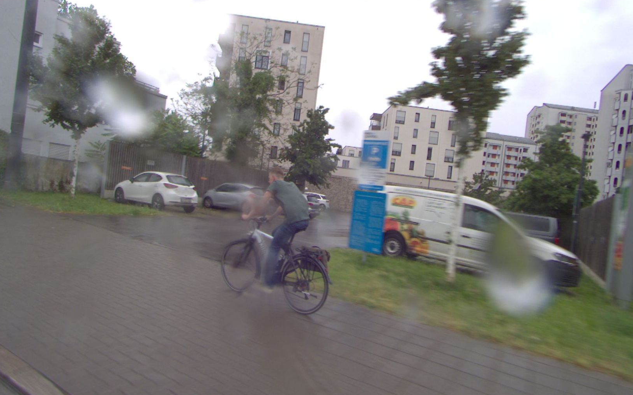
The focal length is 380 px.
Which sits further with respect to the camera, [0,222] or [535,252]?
[0,222]

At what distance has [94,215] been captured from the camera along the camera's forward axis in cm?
1161

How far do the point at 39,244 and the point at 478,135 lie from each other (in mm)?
7925

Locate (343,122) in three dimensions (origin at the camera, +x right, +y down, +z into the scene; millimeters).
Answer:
(555, -1518, 8125)

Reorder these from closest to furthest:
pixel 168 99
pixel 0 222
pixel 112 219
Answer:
pixel 0 222
pixel 112 219
pixel 168 99

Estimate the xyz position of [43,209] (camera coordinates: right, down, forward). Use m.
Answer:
(-8.19, 0.34, 11.27)

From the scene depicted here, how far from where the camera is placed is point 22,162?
15.1 meters

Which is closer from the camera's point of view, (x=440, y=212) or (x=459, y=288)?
(x=459, y=288)

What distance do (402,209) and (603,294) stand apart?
502 centimetres

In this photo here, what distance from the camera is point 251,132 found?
2638 centimetres

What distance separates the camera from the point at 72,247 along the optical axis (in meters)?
6.93

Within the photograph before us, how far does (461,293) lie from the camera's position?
6281 mm

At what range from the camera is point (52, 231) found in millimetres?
8209

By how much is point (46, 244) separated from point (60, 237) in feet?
2.18

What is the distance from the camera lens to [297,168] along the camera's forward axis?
24.0 metres

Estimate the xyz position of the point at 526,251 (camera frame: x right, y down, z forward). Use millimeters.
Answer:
(4360, 1098, 8161)

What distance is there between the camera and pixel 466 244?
8.76m

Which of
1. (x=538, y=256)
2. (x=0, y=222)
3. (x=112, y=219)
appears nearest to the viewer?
(x=538, y=256)

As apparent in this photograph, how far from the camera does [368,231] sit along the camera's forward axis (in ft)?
26.3

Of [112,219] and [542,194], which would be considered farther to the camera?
[542,194]

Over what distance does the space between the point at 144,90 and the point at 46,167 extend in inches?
373

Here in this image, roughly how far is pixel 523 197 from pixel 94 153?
2194cm

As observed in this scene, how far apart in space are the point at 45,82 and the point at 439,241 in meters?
13.1
